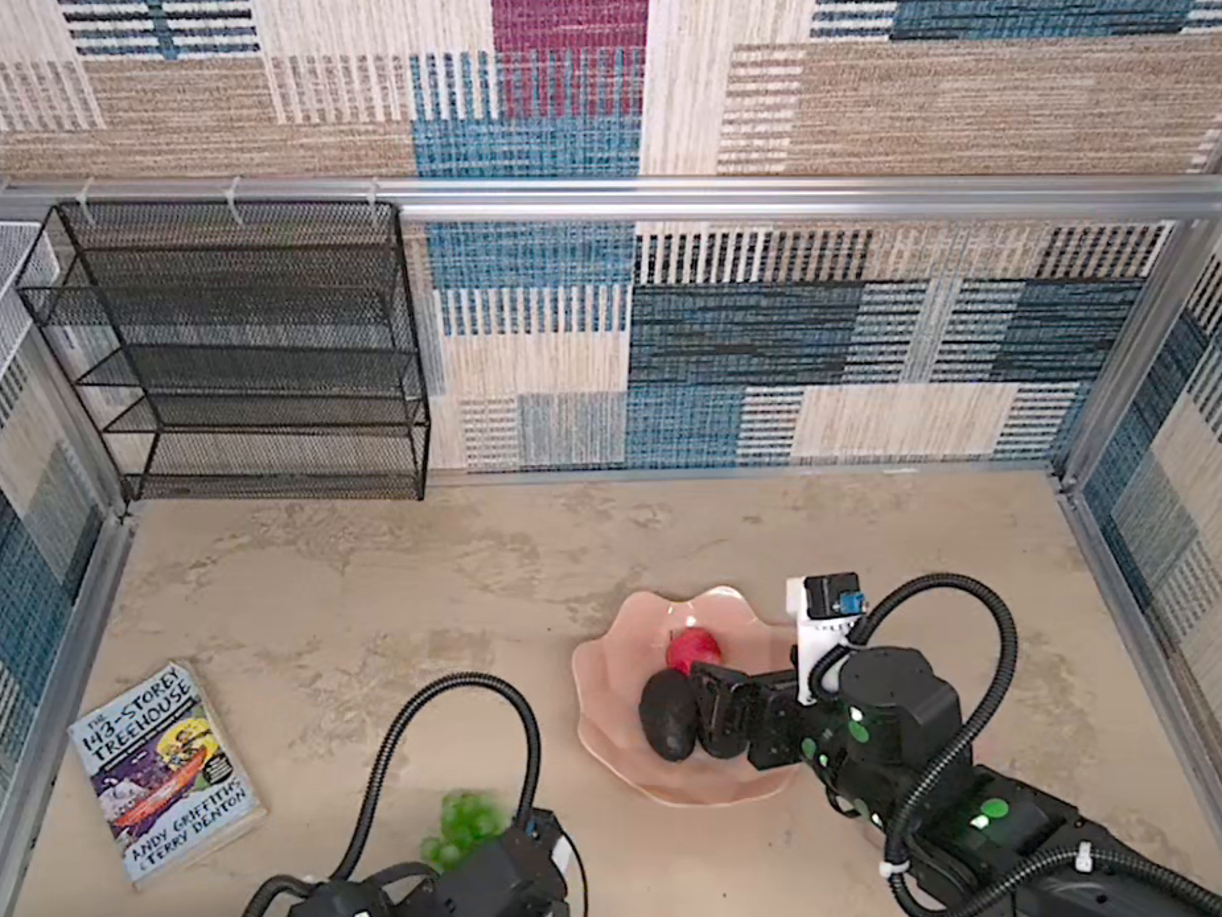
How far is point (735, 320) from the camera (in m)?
1.111
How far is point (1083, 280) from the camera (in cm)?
107.7
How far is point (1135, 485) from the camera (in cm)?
115.9
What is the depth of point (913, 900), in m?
0.601
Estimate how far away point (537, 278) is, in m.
1.066
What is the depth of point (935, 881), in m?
0.598
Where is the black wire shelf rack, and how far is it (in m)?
(223, 350), 1.129 m
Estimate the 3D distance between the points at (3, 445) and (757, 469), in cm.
86.6
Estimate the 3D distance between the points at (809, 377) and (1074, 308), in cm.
29.0
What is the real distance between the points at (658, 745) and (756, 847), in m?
0.128
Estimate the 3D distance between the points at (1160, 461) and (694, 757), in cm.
62.7
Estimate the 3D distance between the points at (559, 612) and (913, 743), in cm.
57.1
